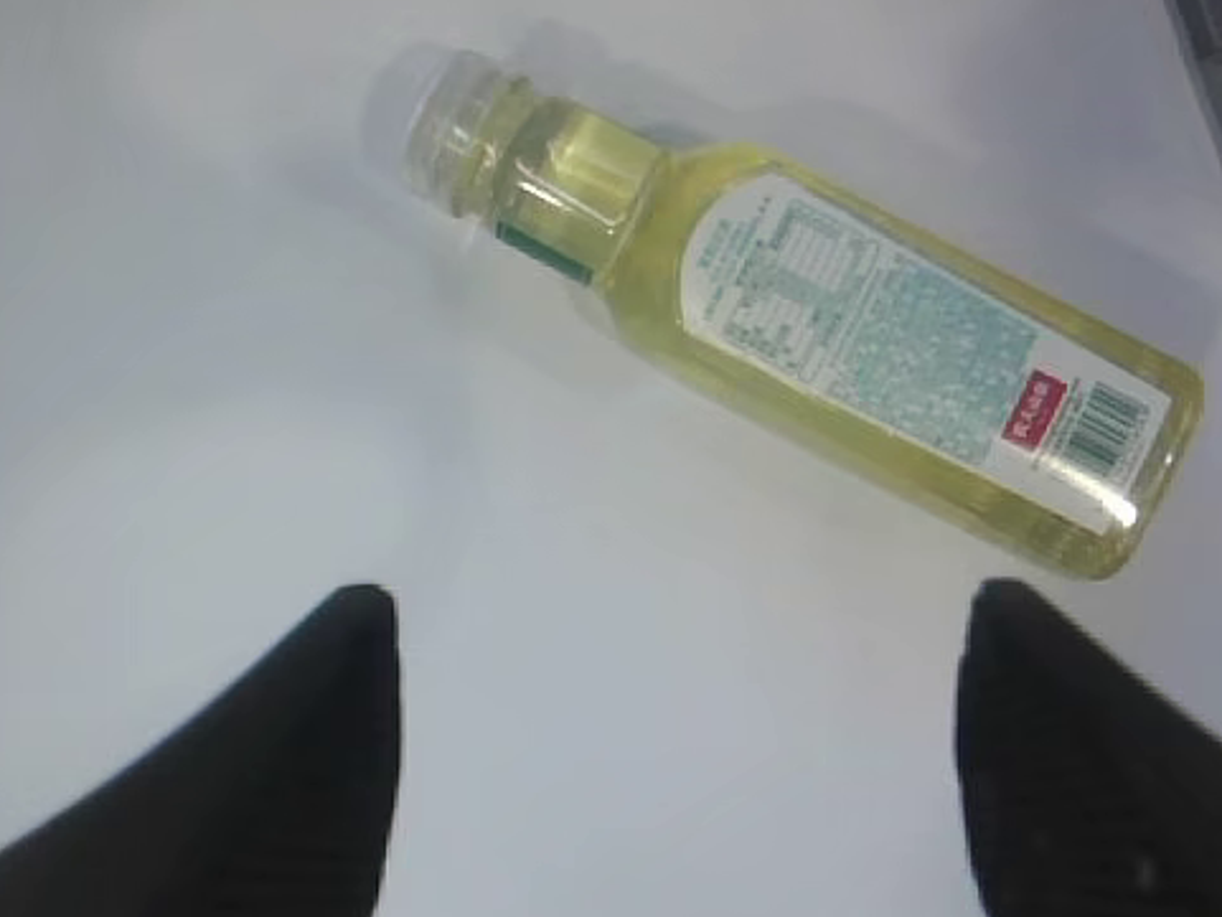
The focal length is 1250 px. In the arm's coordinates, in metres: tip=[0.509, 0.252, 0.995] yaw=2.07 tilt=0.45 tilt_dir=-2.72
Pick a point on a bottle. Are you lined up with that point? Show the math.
Bottle: pixel (834, 344)
Spot straight below the gripper: (635, 520)
Gap right in the image: about 0.045 m
Gap up in the image: about 0.045 m
Image right, in the arm's axes = (cos(yaw), sin(yaw)) = (cos(2.07), sin(2.07)) = (-0.479, 0.878)
Image up, in the arm's axes = (-sin(yaw), cos(yaw)) = (-0.878, -0.479)
Move = gap right * image right + gap up * image up = 0.045 * (-0.479, 0.878) + 0.045 * (-0.878, -0.479) = (-0.061, 0.018) m
New position = tip + move = (0.509, 0.252) + (-0.061, 0.018) = (0.448, 0.270) m
Distance to move = sqrt((-0.061)^2 + 0.018^2) = 0.064 m
Lined up (within 0.02 m)? 0.064 >= 0.02, so no
